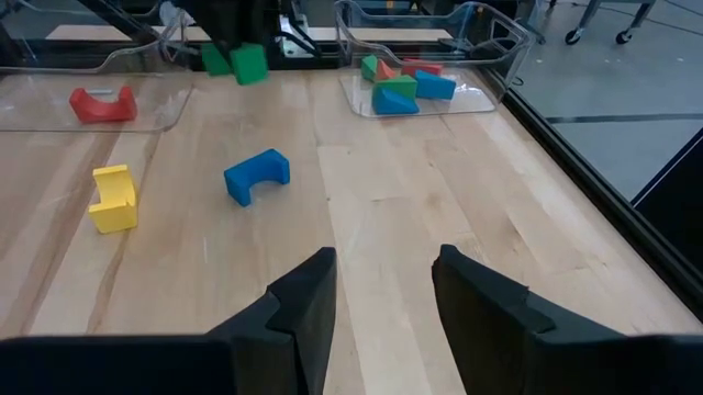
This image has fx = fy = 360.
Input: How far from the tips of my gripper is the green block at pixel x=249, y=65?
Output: 29.3 centimeters.
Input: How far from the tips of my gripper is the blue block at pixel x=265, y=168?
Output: 28.8 centimeters.
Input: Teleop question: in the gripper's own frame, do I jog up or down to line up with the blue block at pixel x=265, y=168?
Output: Down.
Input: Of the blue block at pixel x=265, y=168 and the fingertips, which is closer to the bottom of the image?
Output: The fingertips.
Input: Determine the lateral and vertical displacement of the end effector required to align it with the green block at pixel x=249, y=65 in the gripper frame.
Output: 11.1 centimeters left, 5.6 centimeters up.
